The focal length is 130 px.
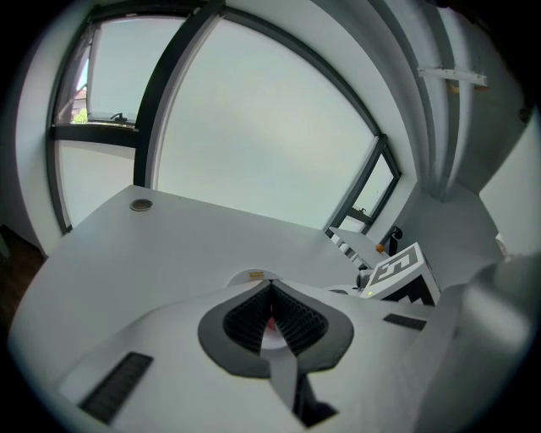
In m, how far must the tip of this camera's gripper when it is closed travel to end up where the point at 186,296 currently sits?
0.149

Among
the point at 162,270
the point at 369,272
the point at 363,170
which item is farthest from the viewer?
the point at 363,170

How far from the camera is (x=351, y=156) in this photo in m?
0.940

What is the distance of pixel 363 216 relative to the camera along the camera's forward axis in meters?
1.472

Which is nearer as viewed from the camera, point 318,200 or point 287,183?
point 287,183

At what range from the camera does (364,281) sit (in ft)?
0.424

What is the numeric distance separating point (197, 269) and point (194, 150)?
64.9cm

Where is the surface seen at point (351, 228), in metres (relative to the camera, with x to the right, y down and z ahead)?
(1.117, 0.171, 1.574)

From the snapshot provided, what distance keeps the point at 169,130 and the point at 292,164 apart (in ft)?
2.473

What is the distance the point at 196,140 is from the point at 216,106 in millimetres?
207

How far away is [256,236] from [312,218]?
0.944 meters

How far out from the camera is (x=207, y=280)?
186 millimetres

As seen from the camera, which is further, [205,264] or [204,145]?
[204,145]

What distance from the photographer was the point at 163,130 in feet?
1.495

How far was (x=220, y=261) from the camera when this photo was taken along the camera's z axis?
0.759 ft

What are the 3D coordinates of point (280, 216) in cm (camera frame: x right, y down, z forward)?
(8.4, -0.2, 102.9)

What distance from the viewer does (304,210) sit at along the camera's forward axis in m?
1.091

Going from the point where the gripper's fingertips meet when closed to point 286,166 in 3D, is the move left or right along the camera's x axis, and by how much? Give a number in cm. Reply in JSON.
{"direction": "right", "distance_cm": 10.6}

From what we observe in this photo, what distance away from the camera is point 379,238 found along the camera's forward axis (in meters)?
1.478

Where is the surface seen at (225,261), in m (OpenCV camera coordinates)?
(-0.088, 0.090, 0.237)

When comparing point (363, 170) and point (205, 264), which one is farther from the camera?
point (363, 170)

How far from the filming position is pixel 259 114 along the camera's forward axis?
58.4 centimetres

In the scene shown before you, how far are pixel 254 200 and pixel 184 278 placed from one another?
0.729 meters

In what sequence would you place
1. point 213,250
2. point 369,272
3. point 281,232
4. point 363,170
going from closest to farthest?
point 369,272 < point 213,250 < point 281,232 < point 363,170

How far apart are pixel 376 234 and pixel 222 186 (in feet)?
6.701

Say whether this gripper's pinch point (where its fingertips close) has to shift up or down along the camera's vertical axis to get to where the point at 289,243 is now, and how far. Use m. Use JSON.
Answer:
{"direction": "down", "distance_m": 0.035}

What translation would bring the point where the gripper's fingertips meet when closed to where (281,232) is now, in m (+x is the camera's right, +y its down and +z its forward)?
(0.034, 0.002, 0.335)
